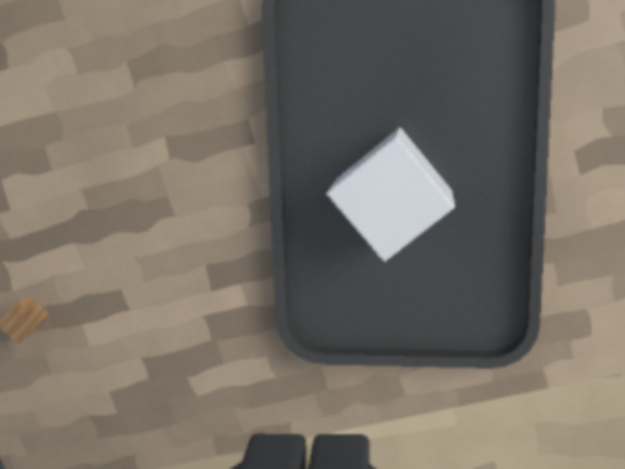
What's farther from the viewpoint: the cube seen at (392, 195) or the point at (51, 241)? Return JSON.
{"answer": "point at (51, 241)"}

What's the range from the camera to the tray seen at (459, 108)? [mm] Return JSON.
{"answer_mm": 356}

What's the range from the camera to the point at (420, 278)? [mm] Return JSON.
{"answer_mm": 385}

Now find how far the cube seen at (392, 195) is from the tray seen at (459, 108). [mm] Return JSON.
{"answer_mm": 70}

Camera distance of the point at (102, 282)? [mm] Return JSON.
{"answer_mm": 422}

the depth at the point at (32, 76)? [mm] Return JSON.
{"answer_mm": 396}

